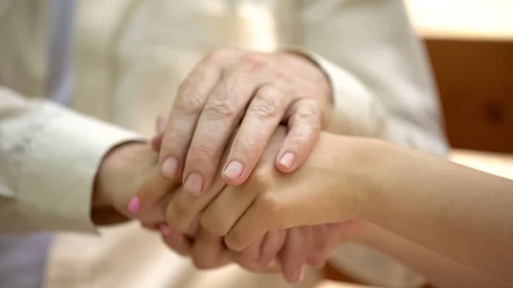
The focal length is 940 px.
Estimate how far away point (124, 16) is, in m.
0.826
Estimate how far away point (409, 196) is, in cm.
61.5
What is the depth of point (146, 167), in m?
0.671
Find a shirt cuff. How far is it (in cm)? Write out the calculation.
Pixel: (65, 168)
Edge pixels: (41, 228), (85, 117)
Size in the image = √((85 - 41)² + (228 - 117)²) = 119 px
True size ≈ 8.8 cm
Depth = focal length · true size / size in the image = 940 · 8.8 / 119 = 69.5 cm
